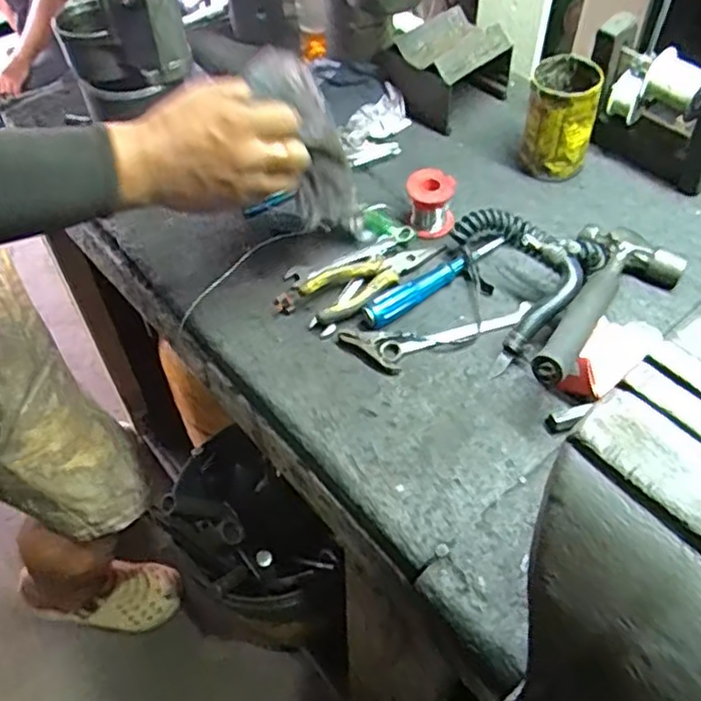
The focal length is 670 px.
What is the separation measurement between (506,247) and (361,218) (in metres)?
0.159

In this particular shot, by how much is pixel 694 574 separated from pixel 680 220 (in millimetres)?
591

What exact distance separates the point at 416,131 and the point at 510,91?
13.8 centimetres

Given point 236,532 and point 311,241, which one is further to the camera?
point 236,532

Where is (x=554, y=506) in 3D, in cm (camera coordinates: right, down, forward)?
(8.2, 6.3, 26.8)

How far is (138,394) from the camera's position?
146.9 cm

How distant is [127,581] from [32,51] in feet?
6.404

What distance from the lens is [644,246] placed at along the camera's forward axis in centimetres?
67.8

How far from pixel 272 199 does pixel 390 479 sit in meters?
0.386

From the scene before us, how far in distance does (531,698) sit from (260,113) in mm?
443

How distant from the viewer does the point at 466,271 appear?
0.698 m

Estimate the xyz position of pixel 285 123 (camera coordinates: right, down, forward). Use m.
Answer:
(-0.052, -0.184, 0.543)

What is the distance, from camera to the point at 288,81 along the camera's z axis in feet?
1.768

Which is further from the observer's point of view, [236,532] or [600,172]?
[236,532]

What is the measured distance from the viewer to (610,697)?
0.834 ft

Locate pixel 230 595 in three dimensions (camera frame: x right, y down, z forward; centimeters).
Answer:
(-16.7, 34.1, 93.3)

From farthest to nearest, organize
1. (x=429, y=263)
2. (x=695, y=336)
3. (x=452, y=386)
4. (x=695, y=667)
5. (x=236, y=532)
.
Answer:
(x=236, y=532) > (x=429, y=263) > (x=452, y=386) > (x=695, y=336) > (x=695, y=667)

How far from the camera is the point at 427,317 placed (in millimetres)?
669

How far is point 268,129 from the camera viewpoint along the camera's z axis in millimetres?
540

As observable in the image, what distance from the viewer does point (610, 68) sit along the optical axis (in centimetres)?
73.7

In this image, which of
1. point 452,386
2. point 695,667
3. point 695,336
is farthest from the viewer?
point 452,386

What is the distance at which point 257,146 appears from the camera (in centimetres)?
53.2

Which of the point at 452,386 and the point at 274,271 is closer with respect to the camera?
the point at 452,386
